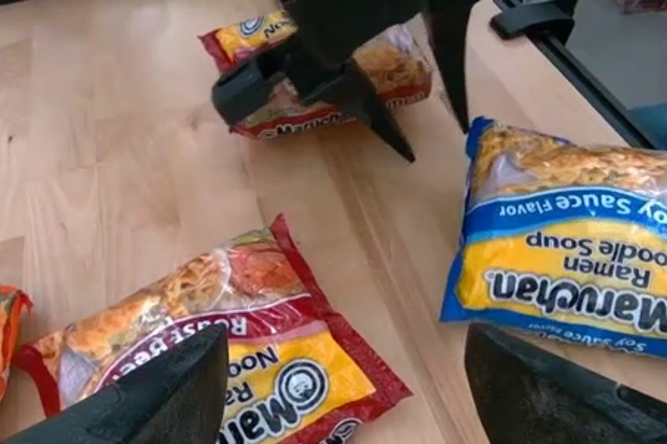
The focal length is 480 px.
If I wanted my jaws lined up with the blue-yellow packet, how far would I slide sideways in millimeters? 117 mm right
How far must the end effector move forward until its tips are level with the blue-yellow packet in millimeters? About 98 mm
